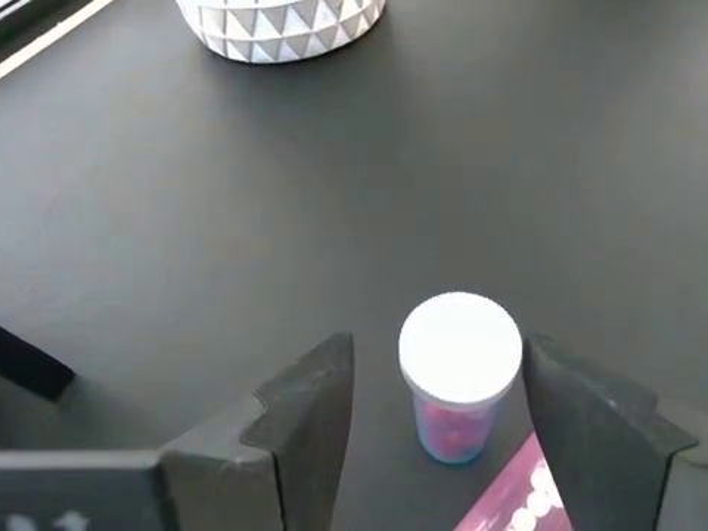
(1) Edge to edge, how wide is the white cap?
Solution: 26 millimeters
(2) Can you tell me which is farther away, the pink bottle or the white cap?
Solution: The pink bottle
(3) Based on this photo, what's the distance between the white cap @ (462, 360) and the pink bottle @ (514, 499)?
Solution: 63 millimeters
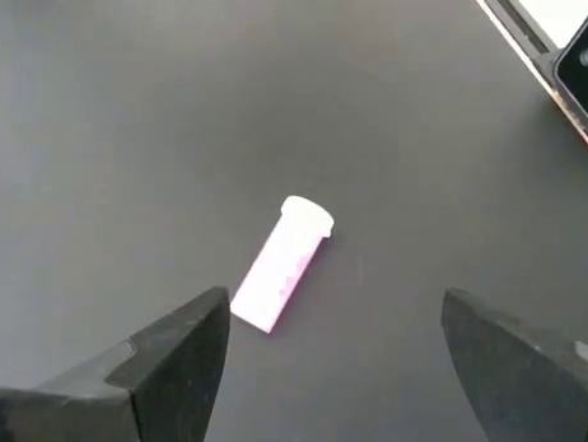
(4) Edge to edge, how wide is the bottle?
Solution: 23 millimeters
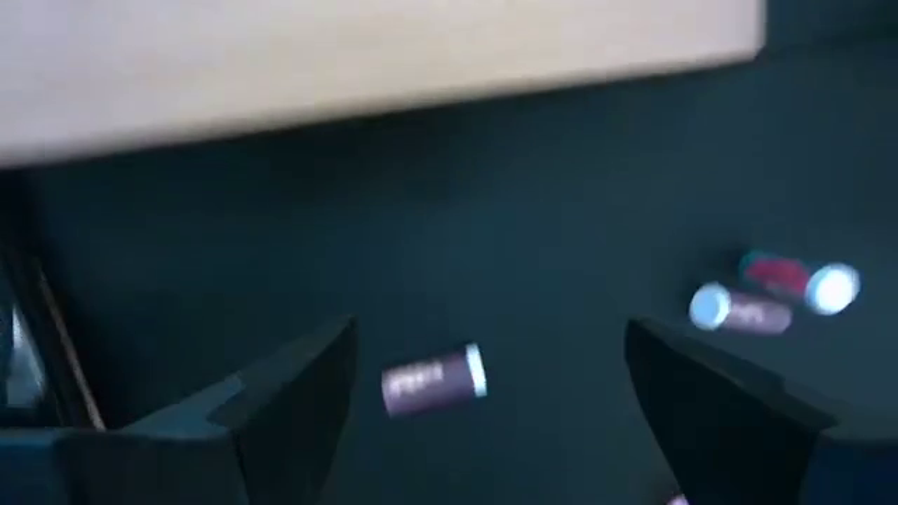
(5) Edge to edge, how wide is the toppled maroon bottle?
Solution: 33 millimeters
